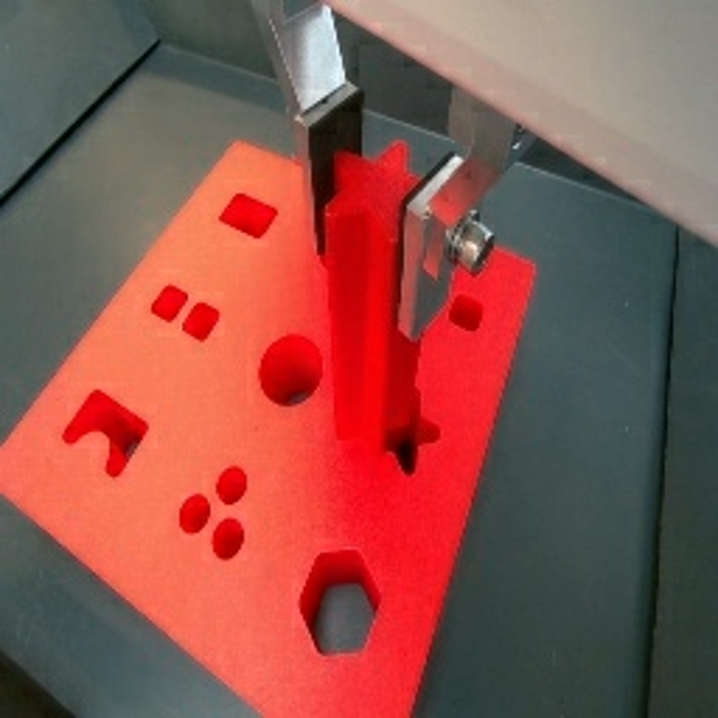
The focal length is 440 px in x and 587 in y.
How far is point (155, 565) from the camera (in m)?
0.199
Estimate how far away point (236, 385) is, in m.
0.238
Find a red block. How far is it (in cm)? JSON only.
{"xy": [189, 452], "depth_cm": 22.2}
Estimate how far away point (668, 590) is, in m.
0.223
